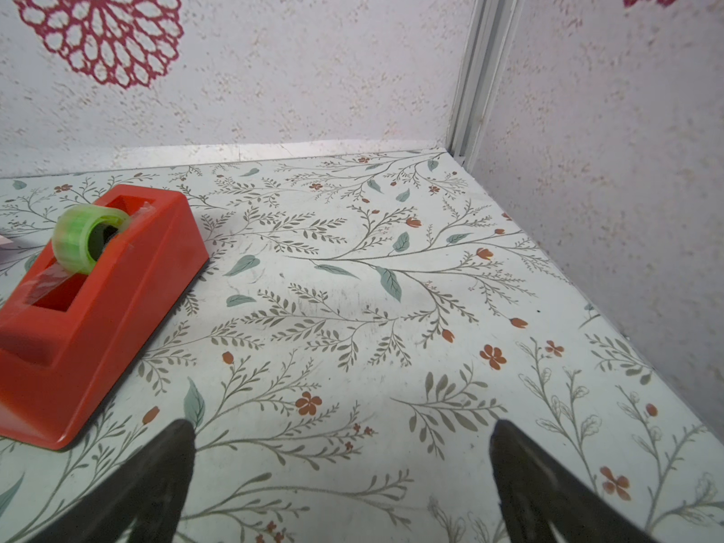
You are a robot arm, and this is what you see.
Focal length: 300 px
the depth at the red tape dispenser located at <66, 319>, in metres? Roughly is fine. Reply in plain English.
Answer:
Looks like 0.15m.
For the log: distance between point <674, 252> and the red tape dispenser located at <66, 319>, in metres? Roughly is fine. Reply in plain English.
Answer:
Looks like 0.42m.
Is it the case that point <612, 358> lies farther from the camera than point <289, 205>?
Answer:
no
What is the depth value of point <260, 518>, in metres? Roughly is fine. Reply in plain English.
Answer:
Point <260, 518> sits about 0.15m away.
What depth does the camera see point <459, 453> at, in metres? Roughly is fine. Reply in plain English.
Answer:
It's 0.17m away.
Do you think point <421, 481> or point <674, 252> is closer to the camera? Reply in plain English.
Answer:
Point <421, 481> is in front.
